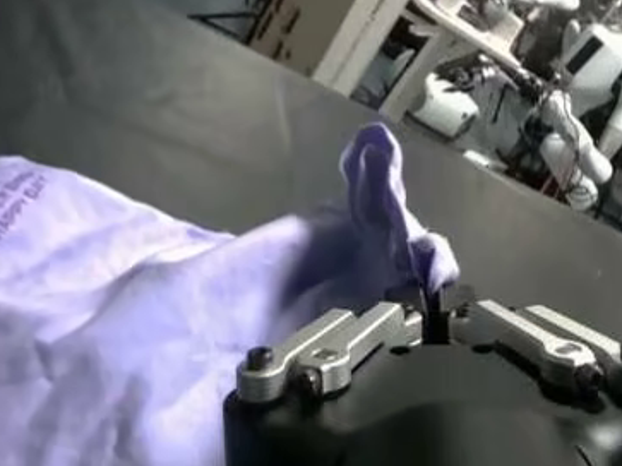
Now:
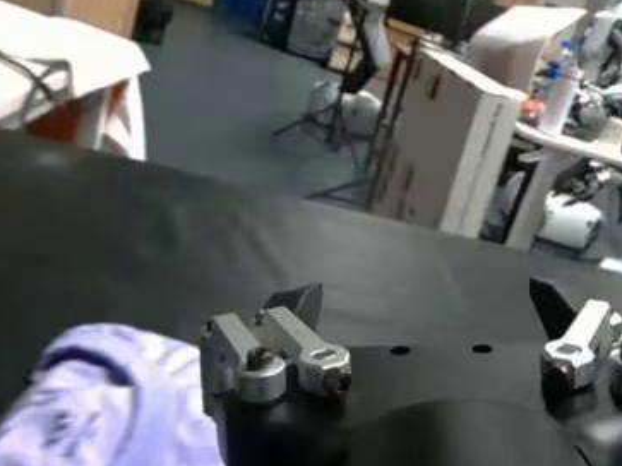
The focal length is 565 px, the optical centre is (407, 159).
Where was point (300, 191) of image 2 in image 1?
[180, 8]
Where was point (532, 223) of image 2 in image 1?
[407, 98]
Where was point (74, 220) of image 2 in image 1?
out of view
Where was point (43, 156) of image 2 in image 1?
out of view
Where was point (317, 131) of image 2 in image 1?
out of view
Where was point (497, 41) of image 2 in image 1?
out of view
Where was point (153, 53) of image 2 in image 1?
out of view
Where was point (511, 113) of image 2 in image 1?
out of view
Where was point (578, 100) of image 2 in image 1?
out of view
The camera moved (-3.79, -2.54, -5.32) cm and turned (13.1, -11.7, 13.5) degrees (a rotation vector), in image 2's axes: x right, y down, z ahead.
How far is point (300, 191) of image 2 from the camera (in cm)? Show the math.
In image 1: (180, 8)
Lens distortion: small
With the camera's turn undone = (180, 8) rotated by (-13.1, 11.7, -13.5) degrees = (297, 184)
Shift in y = 184 - 191 = -7 px, too small to triangulate
Depth by eye ~ 274.6 cm
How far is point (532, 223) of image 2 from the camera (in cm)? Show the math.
In image 1: (407, 98)
Lens distortion: small
With the camera's turn undone = (407, 98) rotated by (-13.1, 11.7, -13.5) degrees = (524, 215)
Shift in x = 524 - 532 = -8 px, too small to triangulate
Depth by eye ~ 168.9 cm
